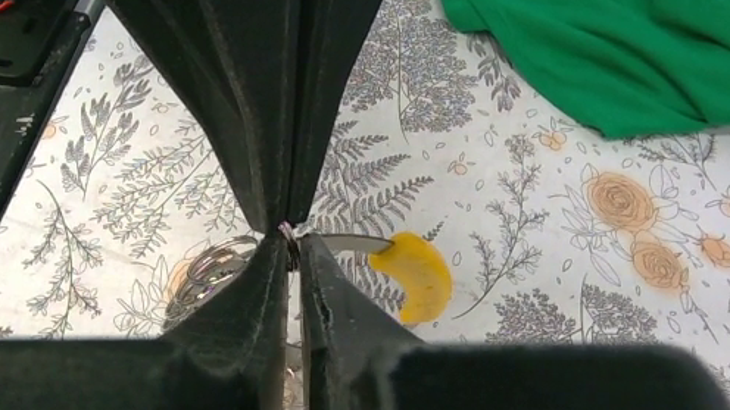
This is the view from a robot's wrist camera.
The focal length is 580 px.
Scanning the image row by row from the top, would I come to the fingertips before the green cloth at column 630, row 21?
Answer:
no
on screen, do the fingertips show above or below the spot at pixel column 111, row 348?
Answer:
above
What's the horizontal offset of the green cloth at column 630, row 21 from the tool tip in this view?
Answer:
right 0.210 m
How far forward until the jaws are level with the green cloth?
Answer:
0.224 m
